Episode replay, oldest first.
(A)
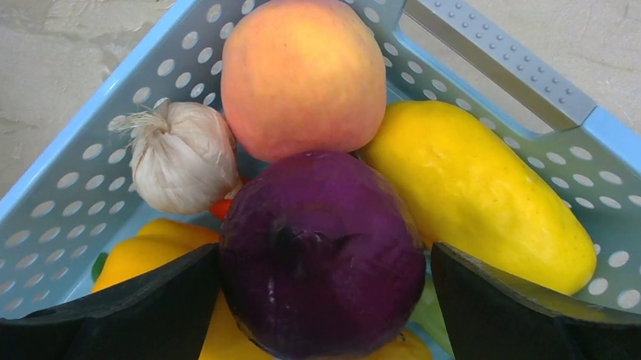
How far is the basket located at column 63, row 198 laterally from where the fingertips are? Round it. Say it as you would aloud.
Eleven centimetres to the left.
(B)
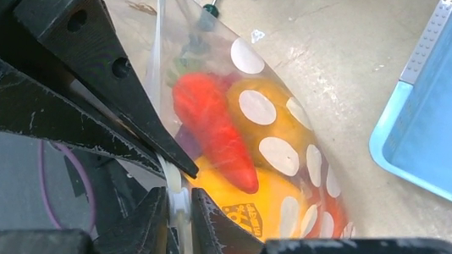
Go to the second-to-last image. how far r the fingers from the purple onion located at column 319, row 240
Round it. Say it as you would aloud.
Four centimetres.
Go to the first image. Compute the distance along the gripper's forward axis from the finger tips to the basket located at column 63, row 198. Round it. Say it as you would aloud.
Two centimetres.
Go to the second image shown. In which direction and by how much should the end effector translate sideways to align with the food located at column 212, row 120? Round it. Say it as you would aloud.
Two centimetres to the right.
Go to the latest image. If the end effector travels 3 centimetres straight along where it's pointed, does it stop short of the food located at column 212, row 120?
Yep.
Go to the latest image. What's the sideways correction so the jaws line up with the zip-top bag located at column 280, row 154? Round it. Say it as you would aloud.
Six centimetres to the right.
